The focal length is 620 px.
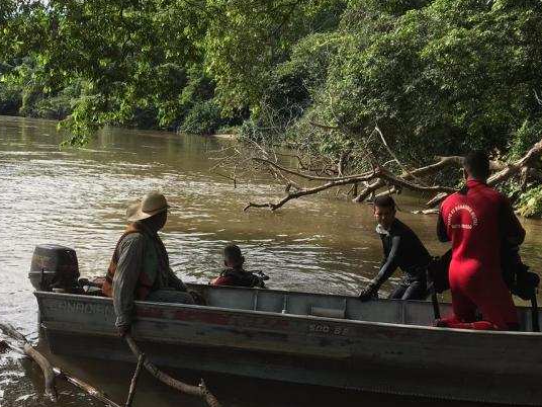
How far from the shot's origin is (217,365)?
579cm

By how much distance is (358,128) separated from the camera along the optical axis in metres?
19.1

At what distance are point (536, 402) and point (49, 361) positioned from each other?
14.4 feet

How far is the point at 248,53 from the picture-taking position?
12114 mm

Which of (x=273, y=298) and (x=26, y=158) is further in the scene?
(x=26, y=158)

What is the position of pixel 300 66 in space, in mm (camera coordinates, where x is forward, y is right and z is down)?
(31966, 1491, -6949)

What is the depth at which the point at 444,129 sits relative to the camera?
59.3 ft

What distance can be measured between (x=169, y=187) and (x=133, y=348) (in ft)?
48.9

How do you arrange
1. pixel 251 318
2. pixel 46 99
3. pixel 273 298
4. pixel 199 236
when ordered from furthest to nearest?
pixel 46 99, pixel 199 236, pixel 273 298, pixel 251 318

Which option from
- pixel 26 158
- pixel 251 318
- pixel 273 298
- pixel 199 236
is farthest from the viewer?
pixel 26 158

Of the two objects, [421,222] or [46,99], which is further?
[46,99]

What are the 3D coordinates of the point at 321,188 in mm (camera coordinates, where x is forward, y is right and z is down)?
(12698, 1005, -293)

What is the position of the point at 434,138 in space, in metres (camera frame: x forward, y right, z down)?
(18.63, 4.77, -1.90)

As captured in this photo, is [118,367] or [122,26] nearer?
[118,367]

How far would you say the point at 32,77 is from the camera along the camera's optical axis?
25.0 feet

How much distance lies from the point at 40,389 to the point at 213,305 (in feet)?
6.98

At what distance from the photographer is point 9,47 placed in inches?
272

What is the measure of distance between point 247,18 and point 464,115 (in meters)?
8.25

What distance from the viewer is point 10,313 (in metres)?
7.34

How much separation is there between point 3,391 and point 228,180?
17.4m

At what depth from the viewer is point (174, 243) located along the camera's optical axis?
38.2ft

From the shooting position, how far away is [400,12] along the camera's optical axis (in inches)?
971

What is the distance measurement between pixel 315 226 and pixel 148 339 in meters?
9.26
